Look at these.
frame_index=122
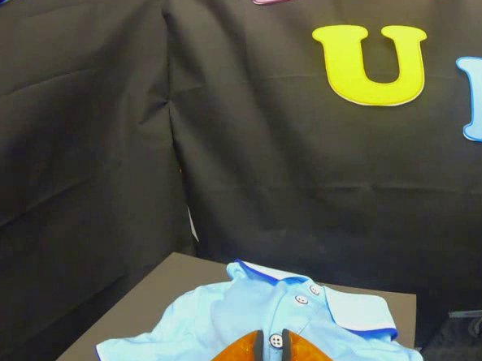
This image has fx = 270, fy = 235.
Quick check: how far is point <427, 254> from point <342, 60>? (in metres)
Around 0.755 m.
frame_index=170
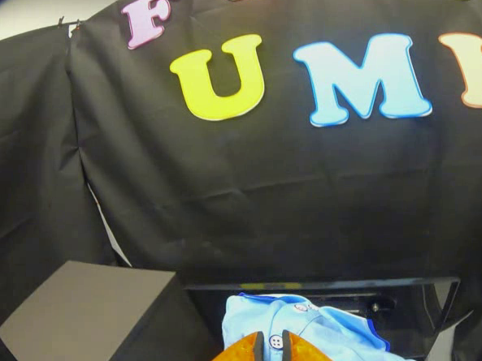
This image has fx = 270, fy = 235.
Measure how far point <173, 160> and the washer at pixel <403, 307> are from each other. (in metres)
Around 0.869 m.
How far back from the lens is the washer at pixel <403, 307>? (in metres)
Around 0.259 m.
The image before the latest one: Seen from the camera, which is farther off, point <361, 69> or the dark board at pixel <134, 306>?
Point <361, 69>.
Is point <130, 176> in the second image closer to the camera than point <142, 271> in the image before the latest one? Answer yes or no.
No.
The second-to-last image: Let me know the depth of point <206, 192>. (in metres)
Around 0.894 m.
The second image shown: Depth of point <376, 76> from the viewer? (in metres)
Around 0.644 m.
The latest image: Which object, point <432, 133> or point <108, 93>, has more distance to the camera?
Point <108, 93>.
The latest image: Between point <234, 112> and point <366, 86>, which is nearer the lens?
Point <366, 86>.
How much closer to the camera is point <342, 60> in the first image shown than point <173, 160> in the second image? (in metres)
0.270 m.
